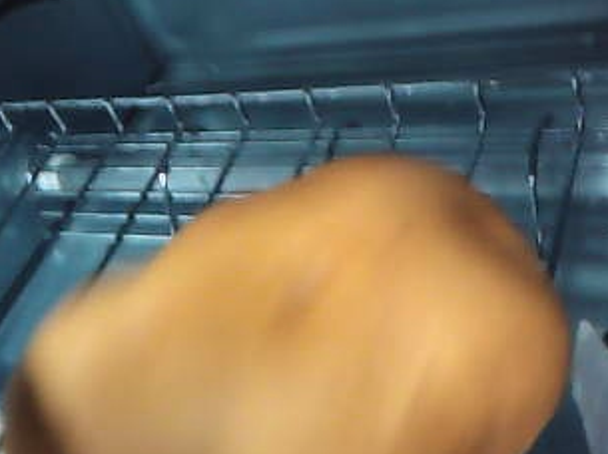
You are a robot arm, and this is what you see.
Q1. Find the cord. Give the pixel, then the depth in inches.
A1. not in view

Q2. How far does the potato at 290,373 lie from the point of view of this shot?
A2. about 4.4 inches

